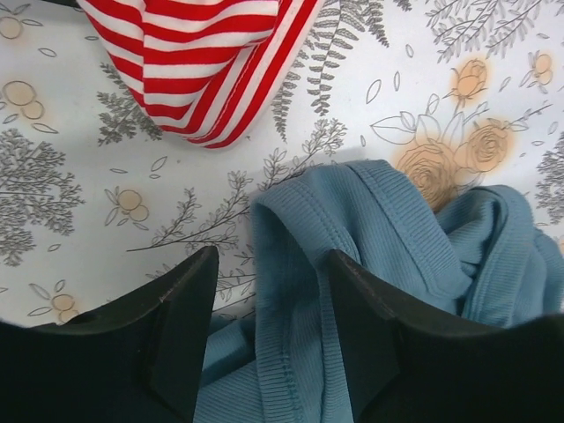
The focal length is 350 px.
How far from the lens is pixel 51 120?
144mm

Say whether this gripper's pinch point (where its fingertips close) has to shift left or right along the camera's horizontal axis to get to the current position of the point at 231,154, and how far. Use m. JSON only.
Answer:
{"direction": "left", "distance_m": 0.019}

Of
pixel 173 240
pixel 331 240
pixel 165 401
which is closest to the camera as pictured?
pixel 165 401

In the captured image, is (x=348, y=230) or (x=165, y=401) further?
(x=348, y=230)

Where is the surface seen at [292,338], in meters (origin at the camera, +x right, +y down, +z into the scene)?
(0.008, 0.057, 0.159)

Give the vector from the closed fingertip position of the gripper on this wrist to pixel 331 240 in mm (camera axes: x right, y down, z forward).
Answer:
(25, -7, -5)

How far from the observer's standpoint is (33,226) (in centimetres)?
15.4

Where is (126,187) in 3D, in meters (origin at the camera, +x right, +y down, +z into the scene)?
(-0.068, -0.013, 0.158)

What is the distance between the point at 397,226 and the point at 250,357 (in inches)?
3.74

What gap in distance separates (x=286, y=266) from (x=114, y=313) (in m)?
0.098

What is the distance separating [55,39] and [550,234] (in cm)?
29.0

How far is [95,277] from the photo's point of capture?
0.544 ft

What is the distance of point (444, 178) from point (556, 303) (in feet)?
0.271

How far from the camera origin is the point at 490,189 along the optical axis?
0.543 ft

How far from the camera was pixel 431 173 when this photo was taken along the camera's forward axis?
189 mm

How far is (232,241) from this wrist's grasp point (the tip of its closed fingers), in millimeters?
34

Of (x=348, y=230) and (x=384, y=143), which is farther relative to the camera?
(x=384, y=143)

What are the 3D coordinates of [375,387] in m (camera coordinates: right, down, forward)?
(0.023, 0.040, 0.080)

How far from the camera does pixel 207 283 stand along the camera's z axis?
13.0 centimetres

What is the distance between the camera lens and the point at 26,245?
155 mm

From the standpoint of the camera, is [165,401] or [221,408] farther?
[221,408]

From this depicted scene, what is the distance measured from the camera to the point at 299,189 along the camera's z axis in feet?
0.492

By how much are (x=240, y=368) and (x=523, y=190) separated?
0.631ft

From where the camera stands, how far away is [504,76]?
183 mm

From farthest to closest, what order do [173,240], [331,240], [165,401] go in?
[173,240] → [331,240] → [165,401]

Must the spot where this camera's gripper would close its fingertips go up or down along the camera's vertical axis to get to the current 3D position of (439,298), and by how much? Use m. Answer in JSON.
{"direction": "down", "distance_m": 0.021}

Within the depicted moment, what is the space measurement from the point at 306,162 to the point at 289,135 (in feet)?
0.053
